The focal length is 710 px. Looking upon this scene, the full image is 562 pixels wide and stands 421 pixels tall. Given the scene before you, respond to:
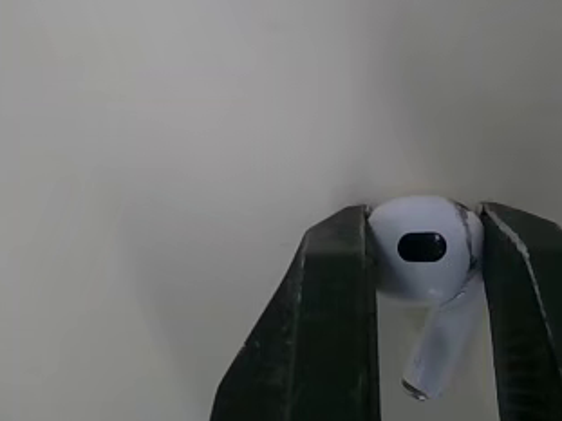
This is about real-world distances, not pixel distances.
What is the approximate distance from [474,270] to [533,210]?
20 millimetres

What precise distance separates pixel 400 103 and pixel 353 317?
0.150 ft

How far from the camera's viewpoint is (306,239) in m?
0.085

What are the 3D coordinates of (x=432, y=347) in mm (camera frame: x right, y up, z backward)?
(23, -20, -105)

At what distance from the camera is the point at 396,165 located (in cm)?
11.1

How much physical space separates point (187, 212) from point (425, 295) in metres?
0.045

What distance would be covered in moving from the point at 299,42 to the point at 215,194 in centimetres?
3.0

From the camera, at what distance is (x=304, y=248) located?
0.082m

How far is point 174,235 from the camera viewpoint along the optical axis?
12.5cm

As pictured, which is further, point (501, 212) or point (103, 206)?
point (103, 206)

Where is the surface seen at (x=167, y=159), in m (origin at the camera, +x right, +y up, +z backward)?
(-0.019, 0.008, -0.120)

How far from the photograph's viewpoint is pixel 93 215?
128 mm

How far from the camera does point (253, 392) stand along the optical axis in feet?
0.226

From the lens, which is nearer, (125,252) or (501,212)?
(501,212)

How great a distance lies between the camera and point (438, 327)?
0.104 meters

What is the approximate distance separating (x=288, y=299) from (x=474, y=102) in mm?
47

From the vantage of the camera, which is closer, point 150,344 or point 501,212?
point 501,212

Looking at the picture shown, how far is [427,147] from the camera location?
0.109 metres

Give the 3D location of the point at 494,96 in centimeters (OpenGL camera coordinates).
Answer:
(3.2, 1.7, -10.4)

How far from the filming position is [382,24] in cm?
10.3

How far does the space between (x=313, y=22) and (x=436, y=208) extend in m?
0.034
